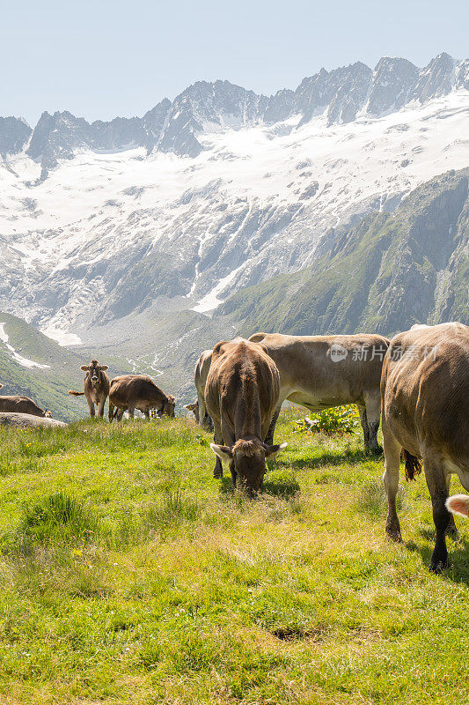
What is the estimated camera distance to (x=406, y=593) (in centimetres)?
652

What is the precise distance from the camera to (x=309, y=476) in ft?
41.1

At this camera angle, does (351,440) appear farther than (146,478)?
Yes

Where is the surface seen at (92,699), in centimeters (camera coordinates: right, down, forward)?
(-132, 324, 507)

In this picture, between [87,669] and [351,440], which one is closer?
[87,669]

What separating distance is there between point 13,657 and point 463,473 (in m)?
5.45

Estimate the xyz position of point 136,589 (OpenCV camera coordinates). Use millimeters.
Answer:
(-1224, 2973, 6801)

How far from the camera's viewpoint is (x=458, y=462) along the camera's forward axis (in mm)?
6707

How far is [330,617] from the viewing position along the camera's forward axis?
6.08 metres

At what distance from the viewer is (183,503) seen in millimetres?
9891

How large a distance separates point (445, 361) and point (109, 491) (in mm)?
7606

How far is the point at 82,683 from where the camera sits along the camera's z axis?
5.21 metres

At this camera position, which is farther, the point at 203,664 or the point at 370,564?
the point at 370,564

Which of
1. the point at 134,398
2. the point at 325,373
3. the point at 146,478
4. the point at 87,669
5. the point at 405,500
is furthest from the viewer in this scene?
the point at 134,398

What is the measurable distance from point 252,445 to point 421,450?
3.83 m

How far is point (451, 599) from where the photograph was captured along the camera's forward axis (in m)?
6.29

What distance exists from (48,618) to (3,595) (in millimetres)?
898

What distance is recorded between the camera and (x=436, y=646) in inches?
216

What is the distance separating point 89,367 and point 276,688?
2394 centimetres

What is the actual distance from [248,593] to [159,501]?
168 inches

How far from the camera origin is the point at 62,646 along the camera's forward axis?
576cm

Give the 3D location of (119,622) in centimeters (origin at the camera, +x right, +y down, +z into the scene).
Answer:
(-131, 306, 616)

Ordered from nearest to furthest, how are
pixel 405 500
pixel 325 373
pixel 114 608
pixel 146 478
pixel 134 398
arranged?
pixel 114 608, pixel 405 500, pixel 146 478, pixel 325 373, pixel 134 398
